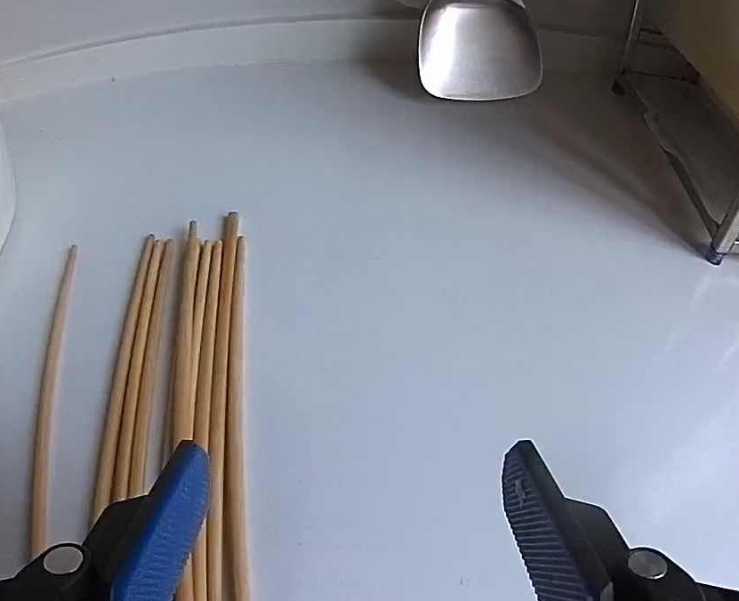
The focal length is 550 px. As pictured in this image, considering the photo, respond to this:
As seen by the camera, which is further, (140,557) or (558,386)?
(558,386)

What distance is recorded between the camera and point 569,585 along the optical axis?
7.4 cm

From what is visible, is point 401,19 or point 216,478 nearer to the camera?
point 216,478

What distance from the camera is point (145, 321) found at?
0.887ft

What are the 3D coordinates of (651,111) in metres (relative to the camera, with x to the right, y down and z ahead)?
(0.219, -0.148, 0.368)

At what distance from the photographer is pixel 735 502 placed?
20.5 cm

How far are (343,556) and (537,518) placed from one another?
0.131 m

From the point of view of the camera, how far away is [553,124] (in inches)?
15.41

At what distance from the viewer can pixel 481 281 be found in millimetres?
291

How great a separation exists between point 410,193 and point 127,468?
0.744ft

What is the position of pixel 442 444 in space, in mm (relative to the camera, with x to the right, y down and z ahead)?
(32, 63, 231)

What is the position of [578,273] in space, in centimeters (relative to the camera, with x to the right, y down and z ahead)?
(11.8, -1.6, 29.5)

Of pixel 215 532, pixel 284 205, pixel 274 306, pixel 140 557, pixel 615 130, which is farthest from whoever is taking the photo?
pixel 615 130

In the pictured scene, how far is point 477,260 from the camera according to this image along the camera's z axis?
0.988 ft

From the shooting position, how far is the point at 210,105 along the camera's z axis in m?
0.414

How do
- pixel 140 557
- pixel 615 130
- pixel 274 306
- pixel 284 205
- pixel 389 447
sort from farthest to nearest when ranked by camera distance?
pixel 615 130, pixel 284 205, pixel 274 306, pixel 389 447, pixel 140 557

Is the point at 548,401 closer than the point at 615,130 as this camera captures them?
Yes

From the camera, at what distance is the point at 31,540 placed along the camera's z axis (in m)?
0.196

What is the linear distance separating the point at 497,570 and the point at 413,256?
0.172 m

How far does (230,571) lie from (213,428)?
65 millimetres

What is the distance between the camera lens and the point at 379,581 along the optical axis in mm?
194

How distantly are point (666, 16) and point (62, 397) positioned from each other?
1.642ft

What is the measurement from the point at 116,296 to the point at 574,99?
382 millimetres
